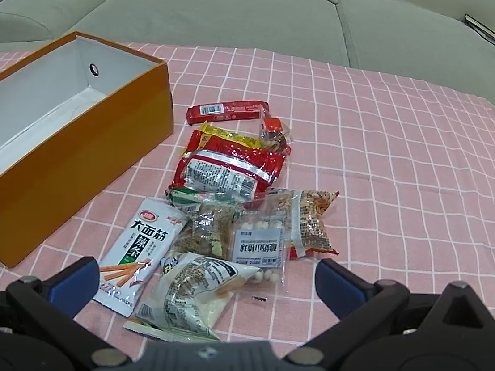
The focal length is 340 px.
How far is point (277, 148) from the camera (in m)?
0.420
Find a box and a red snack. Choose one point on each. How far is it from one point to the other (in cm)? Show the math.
Box: at (73, 94), depth ≈ 53.1 cm
Red snack: at (244, 109), depth ≈ 48.1 cm
Offset in the image plane ≈ 28.9 cm
Depth offset = 53.1 − 48.1 = 5.0 cm
Distance = √(offset in the image plane² + depth offset²) = √(28.9² + 5.0²) = 29.3 cm
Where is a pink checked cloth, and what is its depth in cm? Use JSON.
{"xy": [433, 208], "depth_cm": 37.6}
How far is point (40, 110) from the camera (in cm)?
49.1
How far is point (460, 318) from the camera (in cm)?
6.7
